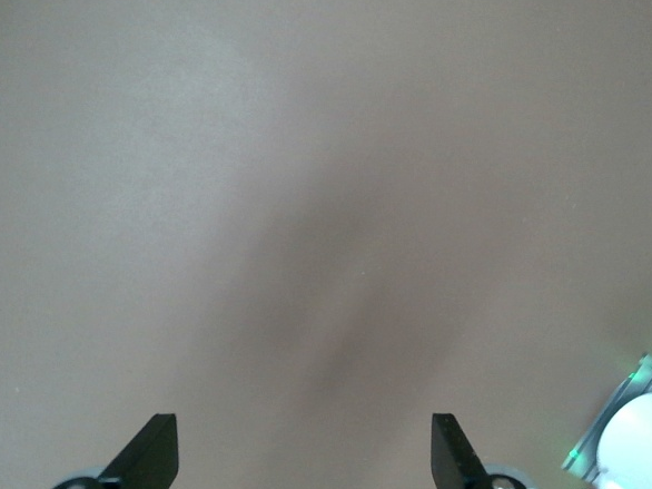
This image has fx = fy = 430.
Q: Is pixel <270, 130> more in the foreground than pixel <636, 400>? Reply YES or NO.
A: YES.
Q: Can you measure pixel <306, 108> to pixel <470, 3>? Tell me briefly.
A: Taking depth into account, pixel <306, 108> and pixel <470, 3> are 201 mm apart.
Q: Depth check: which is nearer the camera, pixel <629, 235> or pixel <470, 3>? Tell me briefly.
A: Between pixel <629, 235> and pixel <470, 3>, the one closer to the camera is pixel <470, 3>.
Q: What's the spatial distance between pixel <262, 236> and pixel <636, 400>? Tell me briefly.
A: The 3D distance between pixel <262, 236> and pixel <636, 400> comes to 547 mm.
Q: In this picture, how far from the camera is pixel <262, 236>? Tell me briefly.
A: Along the camera's viewing axis, pixel <262, 236> is 434 mm out.
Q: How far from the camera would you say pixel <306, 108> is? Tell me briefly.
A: The range from the camera to pixel <306, 108> is 423 mm.
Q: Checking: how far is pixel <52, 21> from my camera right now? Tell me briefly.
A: The camera is separated from pixel <52, 21> by 368 mm.
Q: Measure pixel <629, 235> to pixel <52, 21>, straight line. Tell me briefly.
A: The real-world distance between pixel <629, 235> and pixel <52, 21> is approximately 652 mm.
